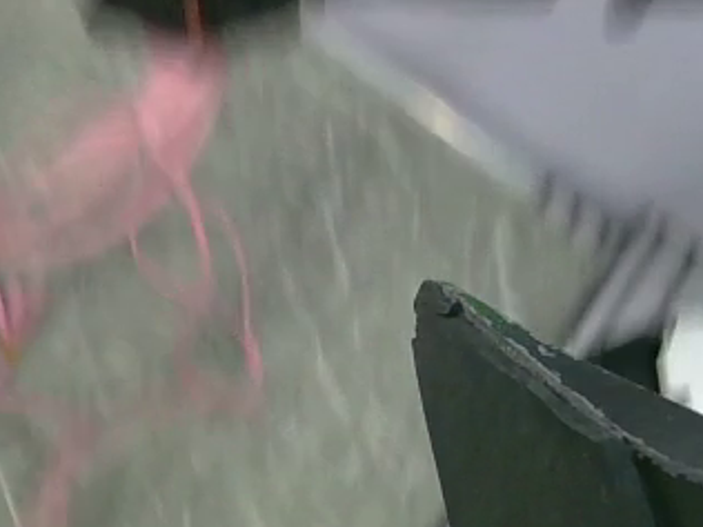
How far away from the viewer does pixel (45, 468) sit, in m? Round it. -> About 0.51 m.
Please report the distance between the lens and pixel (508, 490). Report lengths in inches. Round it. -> About 4 in.
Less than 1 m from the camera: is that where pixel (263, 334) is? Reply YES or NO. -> YES.
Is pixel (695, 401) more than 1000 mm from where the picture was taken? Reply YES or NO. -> NO.
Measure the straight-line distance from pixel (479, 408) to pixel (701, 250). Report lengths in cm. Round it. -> About 73 cm.
